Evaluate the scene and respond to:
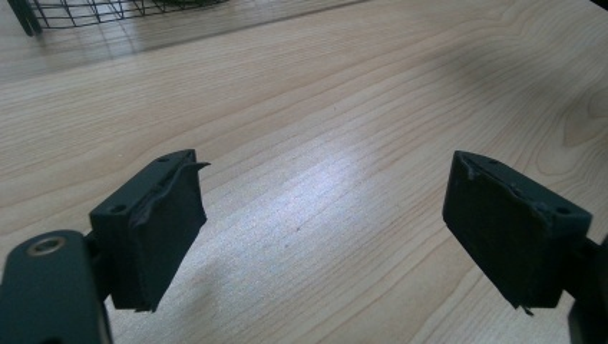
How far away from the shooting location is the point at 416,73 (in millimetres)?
232

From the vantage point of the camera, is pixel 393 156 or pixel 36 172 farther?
pixel 393 156

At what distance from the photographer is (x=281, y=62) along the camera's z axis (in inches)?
8.24

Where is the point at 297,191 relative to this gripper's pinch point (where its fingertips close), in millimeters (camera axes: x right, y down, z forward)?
(-13, 2, 45)

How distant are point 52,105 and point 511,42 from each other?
0.361 m

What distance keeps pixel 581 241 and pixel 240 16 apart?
9.15 inches

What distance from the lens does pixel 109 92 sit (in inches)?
6.64

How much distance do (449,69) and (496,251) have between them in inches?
8.00

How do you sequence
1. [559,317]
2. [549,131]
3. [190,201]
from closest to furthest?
[190,201] < [559,317] < [549,131]

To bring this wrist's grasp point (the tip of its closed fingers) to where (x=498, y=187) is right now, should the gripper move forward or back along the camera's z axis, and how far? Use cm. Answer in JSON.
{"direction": "back", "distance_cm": 3.5}

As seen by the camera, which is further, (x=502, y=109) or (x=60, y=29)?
(x=502, y=109)

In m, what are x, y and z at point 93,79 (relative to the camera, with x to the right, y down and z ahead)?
(-0.116, -0.051, 0.171)

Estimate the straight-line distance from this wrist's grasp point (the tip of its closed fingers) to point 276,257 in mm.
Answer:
46

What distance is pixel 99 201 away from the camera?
0.448ft

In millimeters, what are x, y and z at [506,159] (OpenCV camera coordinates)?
(133, -8, 202)

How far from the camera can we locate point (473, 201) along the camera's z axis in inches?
3.47

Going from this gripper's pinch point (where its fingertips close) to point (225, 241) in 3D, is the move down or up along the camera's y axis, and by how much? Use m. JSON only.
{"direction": "down", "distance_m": 0.023}

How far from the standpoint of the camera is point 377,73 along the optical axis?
22.3 cm

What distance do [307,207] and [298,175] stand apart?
18 mm

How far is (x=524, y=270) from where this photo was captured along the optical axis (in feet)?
0.236

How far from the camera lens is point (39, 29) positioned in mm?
172

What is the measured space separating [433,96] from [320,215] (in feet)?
0.433

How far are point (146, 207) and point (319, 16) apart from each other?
0.738 feet

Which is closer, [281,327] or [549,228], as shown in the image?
[549,228]

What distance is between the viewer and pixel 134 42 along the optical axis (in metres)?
0.192

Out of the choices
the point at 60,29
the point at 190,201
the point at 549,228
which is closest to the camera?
the point at 549,228

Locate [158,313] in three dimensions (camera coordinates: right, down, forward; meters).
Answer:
(-0.056, 0.054, 0.119)
